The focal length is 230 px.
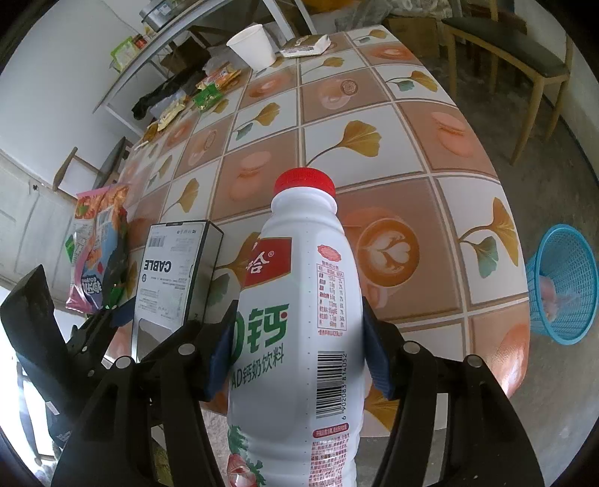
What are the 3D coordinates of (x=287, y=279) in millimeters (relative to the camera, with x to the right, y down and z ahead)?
(-4, 12, 89)

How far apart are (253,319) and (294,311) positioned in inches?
0.69

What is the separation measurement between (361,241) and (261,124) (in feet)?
0.634

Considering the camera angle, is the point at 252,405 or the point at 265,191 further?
the point at 265,191

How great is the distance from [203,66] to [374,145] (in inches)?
58.18

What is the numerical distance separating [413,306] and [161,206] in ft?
1.015

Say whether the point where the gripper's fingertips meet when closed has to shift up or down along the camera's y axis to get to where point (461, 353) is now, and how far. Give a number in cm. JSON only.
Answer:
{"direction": "down", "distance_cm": 2.2}

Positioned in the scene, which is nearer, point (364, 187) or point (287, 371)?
point (287, 371)

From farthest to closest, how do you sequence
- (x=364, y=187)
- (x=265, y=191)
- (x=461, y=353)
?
(x=265, y=191), (x=364, y=187), (x=461, y=353)

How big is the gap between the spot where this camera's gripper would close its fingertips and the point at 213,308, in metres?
0.081

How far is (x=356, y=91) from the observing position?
205 mm

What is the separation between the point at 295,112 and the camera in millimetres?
229

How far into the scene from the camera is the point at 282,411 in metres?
0.066

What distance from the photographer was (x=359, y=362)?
0.085m

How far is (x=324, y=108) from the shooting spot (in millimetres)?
212

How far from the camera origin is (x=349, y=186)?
0.533 feet

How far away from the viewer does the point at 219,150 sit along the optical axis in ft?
0.851

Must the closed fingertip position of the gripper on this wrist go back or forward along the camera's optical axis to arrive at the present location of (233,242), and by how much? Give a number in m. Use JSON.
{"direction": "forward", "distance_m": 0.060}

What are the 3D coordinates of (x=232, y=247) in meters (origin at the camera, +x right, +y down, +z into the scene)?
(-0.054, 0.000, 0.187)

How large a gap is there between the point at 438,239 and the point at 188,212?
0.239m

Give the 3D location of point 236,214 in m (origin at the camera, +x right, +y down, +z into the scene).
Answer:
(-0.055, -0.030, 0.201)

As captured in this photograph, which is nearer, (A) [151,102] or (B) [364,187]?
(B) [364,187]

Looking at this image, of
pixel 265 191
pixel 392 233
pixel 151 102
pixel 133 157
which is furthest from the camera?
pixel 151 102

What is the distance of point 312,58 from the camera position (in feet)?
0.924

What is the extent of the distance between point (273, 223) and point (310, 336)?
0.181 ft

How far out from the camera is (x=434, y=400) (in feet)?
0.156

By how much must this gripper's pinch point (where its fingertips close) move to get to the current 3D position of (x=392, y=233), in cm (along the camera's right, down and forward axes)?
(5.9, -4.5, 0.7)
